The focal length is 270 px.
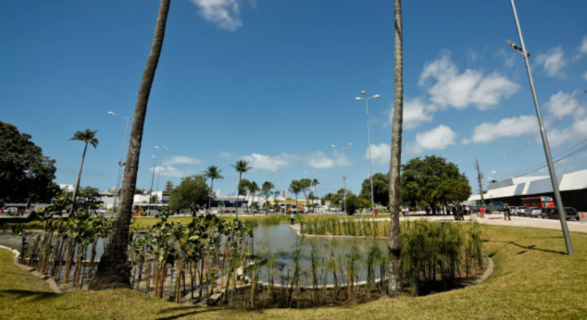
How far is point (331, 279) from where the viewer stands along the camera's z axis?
36.3ft

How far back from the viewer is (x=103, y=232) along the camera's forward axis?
42.9 feet

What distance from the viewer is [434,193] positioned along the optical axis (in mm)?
45906

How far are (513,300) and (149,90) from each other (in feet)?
38.0

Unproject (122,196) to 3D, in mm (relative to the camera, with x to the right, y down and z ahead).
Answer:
(-5196, 1094, 8141)

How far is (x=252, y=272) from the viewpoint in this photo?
11.6 metres

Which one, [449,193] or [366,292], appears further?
[449,193]

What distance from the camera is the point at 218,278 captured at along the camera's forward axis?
36.7ft

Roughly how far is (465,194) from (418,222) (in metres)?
36.2

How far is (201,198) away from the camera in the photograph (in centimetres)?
7275

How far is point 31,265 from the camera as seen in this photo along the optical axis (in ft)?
41.4

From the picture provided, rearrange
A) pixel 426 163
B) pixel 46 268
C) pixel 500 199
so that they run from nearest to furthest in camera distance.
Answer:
pixel 46 268, pixel 426 163, pixel 500 199

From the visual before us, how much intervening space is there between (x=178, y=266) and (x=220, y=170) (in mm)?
67015

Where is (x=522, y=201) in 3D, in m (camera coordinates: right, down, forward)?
(47.84, 8.76, 56.06)

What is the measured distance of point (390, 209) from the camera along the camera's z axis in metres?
8.05

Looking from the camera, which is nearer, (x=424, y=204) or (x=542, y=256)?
(x=542, y=256)

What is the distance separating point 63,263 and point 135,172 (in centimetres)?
1037

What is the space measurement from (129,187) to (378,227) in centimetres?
2114

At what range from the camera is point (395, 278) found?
7555 millimetres

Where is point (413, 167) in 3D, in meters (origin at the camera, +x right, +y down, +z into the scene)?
(25.48, 1.53, 57.00)

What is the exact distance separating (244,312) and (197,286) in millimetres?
5138

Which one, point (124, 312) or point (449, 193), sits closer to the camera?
point (124, 312)

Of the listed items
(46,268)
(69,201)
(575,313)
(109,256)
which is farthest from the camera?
(69,201)
